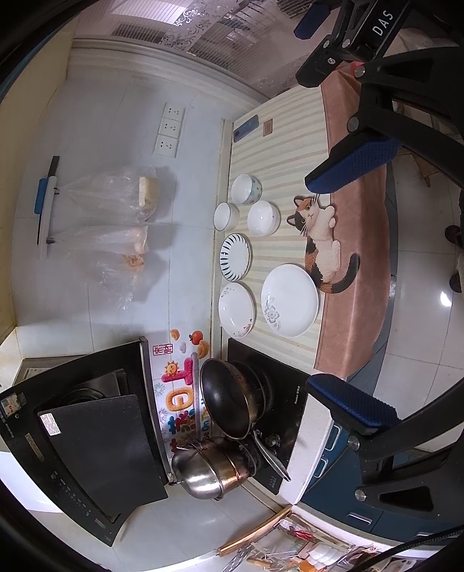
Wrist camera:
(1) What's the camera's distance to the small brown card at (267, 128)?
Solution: about 67.5 cm
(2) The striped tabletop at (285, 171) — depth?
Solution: about 63.5 cm
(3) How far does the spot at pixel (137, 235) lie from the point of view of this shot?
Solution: about 57.8 cm
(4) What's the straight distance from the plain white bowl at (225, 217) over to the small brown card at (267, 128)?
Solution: about 39.9 cm
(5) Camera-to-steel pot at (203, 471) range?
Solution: about 61.2 cm
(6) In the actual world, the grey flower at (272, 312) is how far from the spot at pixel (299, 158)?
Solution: about 50.2 cm
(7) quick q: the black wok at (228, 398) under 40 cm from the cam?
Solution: no
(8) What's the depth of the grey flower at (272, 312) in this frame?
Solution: about 68.9 cm
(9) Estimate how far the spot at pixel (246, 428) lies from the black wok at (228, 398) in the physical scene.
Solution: about 16.6 cm
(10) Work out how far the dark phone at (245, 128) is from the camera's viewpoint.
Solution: about 76.4 cm
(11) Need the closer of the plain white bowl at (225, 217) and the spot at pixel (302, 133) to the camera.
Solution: the spot at pixel (302, 133)
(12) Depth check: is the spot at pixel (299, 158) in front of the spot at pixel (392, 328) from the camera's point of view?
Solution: yes
